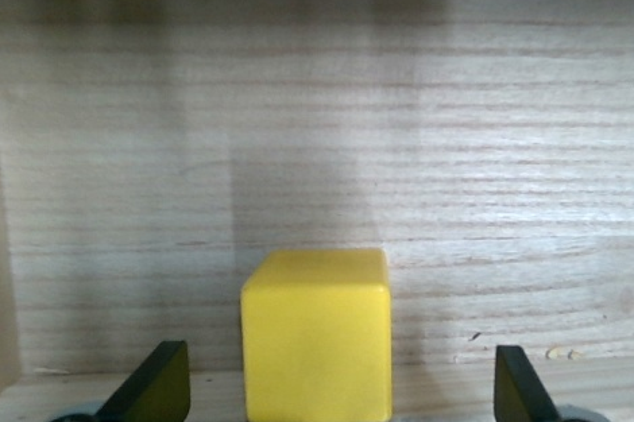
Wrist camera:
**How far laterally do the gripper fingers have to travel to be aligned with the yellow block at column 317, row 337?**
1.0 cm to the left

